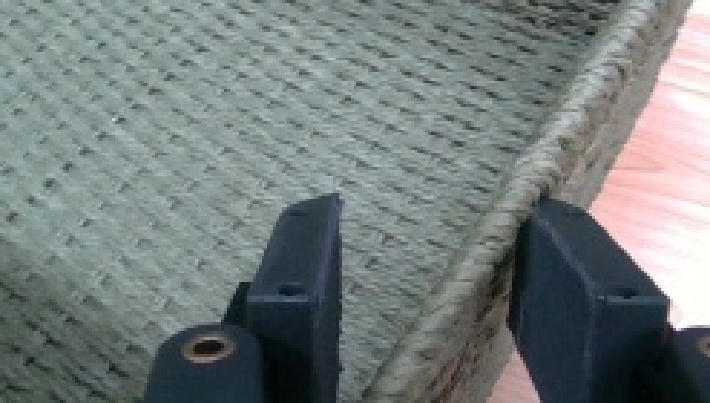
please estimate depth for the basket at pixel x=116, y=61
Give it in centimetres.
About 29.3 centimetres from the camera.

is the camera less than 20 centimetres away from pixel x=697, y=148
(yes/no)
No

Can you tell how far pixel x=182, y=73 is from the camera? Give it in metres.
About 0.286 metres from the camera.

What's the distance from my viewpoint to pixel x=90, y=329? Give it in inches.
I'd estimate 8.4 inches.

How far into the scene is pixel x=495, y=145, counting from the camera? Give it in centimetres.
Looks like 25.0 centimetres.

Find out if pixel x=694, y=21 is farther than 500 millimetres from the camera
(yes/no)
No

